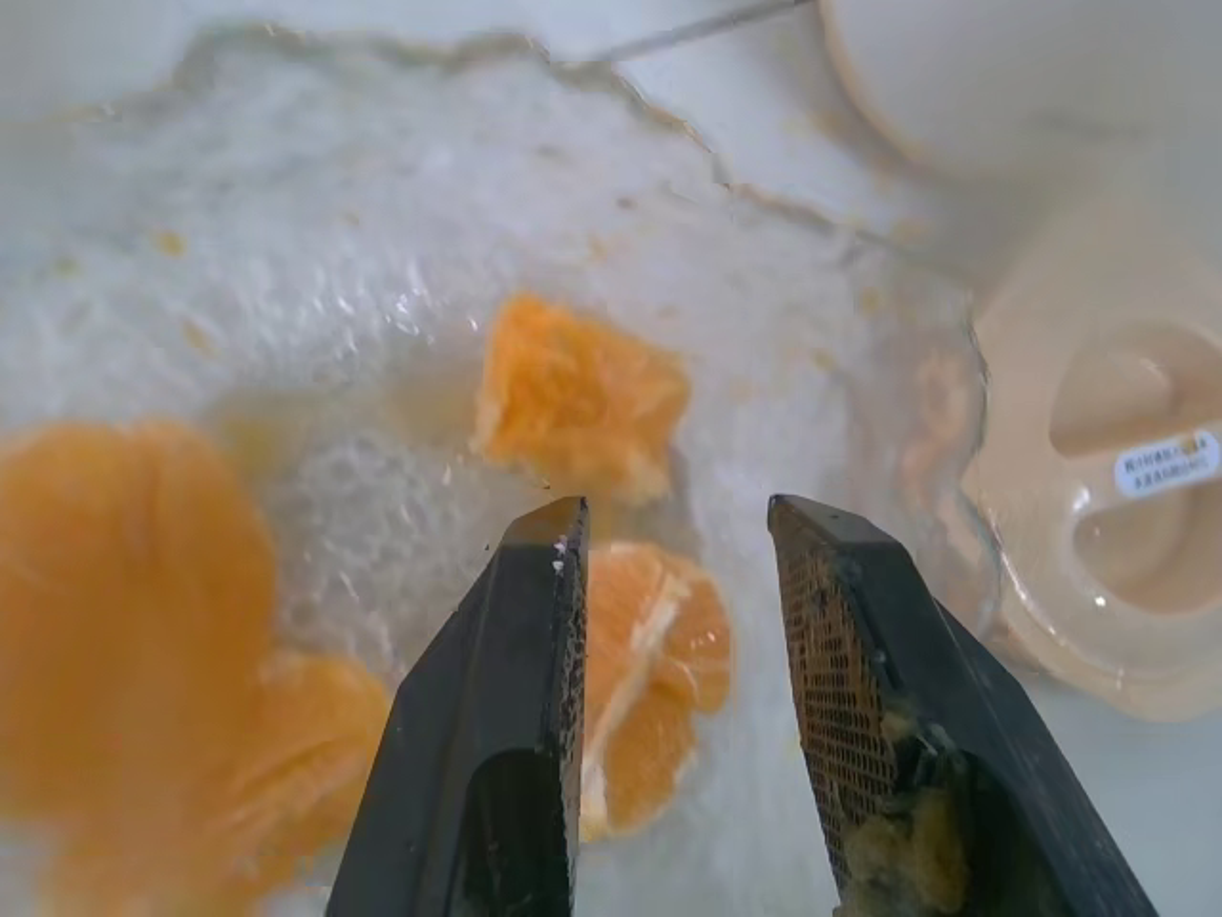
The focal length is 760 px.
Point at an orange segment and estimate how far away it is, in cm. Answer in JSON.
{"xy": [583, 402], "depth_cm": 16.3}
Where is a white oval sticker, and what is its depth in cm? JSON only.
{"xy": [1186, 459], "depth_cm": 20.2}
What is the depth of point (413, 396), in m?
0.17
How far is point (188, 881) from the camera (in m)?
0.12
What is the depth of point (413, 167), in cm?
17.1
